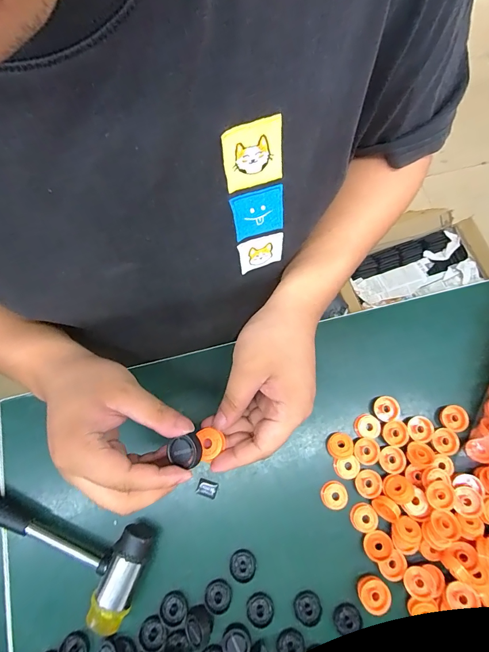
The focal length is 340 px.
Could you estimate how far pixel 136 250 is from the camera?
23.8cm

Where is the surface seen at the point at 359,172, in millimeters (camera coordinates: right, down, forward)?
(103, -137, 306)

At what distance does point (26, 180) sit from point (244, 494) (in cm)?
32.0

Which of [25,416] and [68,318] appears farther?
[25,416]

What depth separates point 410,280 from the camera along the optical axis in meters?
1.00

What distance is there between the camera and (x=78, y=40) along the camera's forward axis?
0.14 metres

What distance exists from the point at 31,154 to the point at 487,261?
3.832ft

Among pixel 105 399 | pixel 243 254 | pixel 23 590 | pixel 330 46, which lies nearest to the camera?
pixel 330 46

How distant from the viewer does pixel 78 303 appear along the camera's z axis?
0.27 m

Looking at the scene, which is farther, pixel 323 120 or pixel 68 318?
pixel 68 318

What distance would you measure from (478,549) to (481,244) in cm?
99.4

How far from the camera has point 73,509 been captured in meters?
0.35

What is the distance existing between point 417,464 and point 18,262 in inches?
14.95

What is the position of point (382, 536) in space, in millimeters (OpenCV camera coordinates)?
(130, 198, 321)

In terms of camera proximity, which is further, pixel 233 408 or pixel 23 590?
pixel 23 590

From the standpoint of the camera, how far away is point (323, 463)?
351 millimetres

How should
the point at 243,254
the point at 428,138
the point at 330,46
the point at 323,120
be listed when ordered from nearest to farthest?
the point at 330,46
the point at 323,120
the point at 243,254
the point at 428,138

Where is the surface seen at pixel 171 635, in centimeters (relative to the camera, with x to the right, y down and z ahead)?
(-6.7, 28.1, 31.0)

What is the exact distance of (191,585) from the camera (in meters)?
0.33

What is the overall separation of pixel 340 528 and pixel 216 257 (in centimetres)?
29.0

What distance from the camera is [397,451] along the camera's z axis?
1.126 feet

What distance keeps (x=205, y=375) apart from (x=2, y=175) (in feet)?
0.85

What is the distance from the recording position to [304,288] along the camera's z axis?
274 mm
